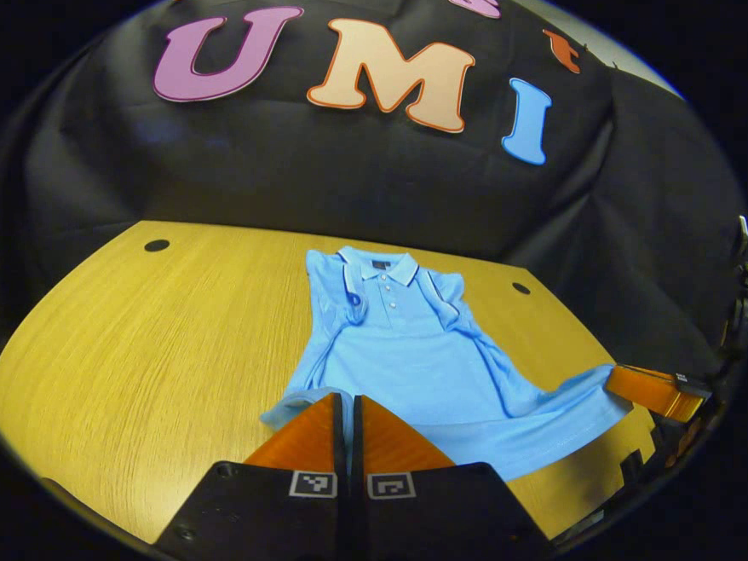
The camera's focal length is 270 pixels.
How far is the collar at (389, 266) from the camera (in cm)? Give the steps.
Actual size ≈ 13.9 cm
Edge pixels: (343, 259), (416, 271)
Size in the image = √((416 − 343)² + (271 − 259)²) = 74 px
Depth = focal length × actual size / size in the image = 270 × 13.9 / 74 = 50.7 cm
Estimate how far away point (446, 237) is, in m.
0.622
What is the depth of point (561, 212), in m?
0.558
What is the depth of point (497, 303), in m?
0.468
